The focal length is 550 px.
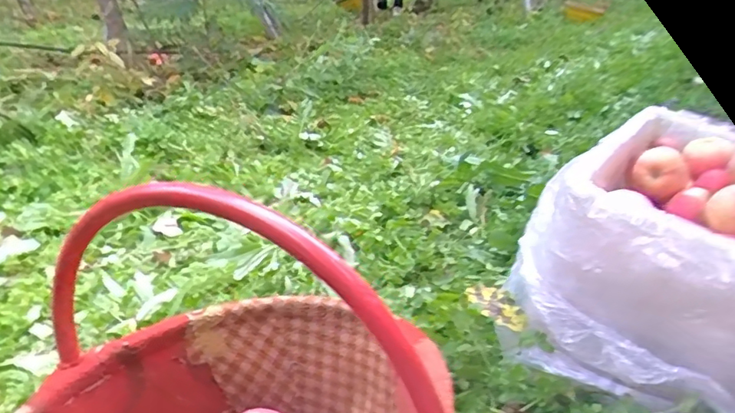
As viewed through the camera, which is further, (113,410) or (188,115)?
(188,115)

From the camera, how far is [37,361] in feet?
2.66

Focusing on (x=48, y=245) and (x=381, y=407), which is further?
(x=48, y=245)

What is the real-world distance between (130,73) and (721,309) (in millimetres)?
2265

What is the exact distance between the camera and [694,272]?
52.1 cm

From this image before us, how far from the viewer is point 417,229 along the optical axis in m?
1.12

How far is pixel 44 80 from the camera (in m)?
2.16

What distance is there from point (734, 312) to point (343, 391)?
1.321 feet

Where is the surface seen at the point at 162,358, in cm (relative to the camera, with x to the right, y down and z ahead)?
(-21.8, 16.1, 58.4)

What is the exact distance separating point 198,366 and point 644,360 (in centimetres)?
47.8

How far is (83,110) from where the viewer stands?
202.1 cm

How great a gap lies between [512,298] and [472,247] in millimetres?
481

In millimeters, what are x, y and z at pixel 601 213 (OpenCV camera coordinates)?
(243, 7, 572)

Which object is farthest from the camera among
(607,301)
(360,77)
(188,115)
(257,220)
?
(360,77)

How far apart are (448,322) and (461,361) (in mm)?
50

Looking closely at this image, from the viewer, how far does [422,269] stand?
3.430ft

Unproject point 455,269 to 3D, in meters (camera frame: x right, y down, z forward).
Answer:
(0.168, 0.119, 1.048)

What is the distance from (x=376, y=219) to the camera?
1.19 meters

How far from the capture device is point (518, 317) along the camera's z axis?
2.237 feet

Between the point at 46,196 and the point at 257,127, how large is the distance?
0.70 metres

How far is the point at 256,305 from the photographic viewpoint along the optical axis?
0.63 metres

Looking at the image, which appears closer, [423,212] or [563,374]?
[563,374]

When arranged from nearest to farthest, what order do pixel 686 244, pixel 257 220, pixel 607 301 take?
1. pixel 257 220
2. pixel 686 244
3. pixel 607 301
